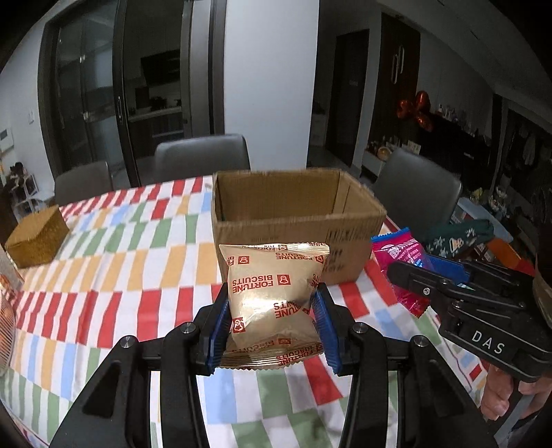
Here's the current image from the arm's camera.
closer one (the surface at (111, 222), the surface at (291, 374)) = The surface at (291, 374)
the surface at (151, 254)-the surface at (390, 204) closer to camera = The surface at (151, 254)
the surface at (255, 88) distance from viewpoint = 109.9 cm
